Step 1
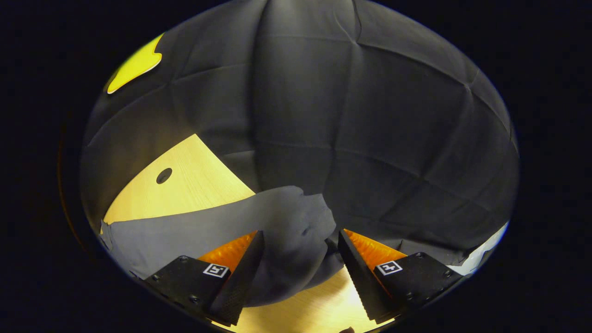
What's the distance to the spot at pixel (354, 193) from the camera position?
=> 0.492 m.
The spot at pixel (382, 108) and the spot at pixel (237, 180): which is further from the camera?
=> The spot at pixel (382, 108).
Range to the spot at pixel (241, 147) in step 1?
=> 0.497 m.
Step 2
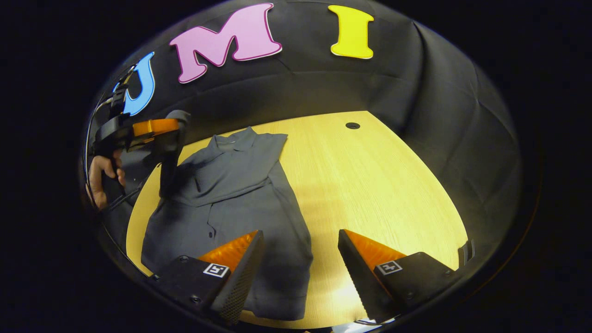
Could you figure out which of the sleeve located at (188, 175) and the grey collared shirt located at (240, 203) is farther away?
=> The sleeve.
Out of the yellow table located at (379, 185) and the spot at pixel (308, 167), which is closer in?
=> The yellow table located at (379, 185).
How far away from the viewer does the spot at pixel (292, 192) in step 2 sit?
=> 0.306 m.
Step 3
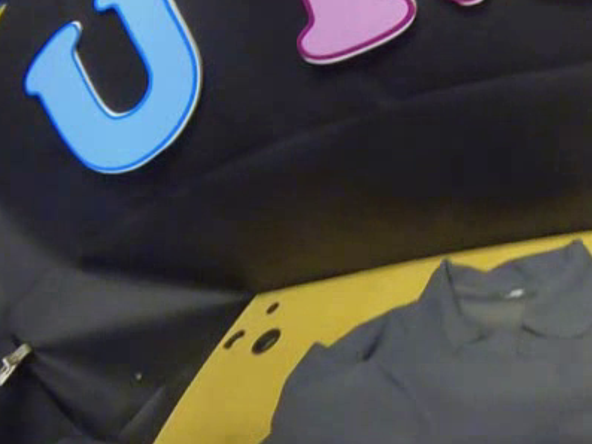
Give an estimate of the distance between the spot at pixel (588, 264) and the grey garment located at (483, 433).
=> 0.234 m.
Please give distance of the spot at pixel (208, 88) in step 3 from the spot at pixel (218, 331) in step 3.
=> 0.581 m.
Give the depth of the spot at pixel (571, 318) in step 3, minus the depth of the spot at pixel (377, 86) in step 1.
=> 0.090 m.
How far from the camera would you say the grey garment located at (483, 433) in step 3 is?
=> 0.303 m.
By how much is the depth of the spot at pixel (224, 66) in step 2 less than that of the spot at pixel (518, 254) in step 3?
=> 0.212 m.
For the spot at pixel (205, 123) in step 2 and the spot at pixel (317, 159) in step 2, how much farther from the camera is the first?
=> 0.123 m.
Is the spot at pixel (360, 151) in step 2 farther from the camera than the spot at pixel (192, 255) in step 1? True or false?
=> True.
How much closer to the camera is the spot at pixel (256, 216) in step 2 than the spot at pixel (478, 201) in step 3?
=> 0.218 m.
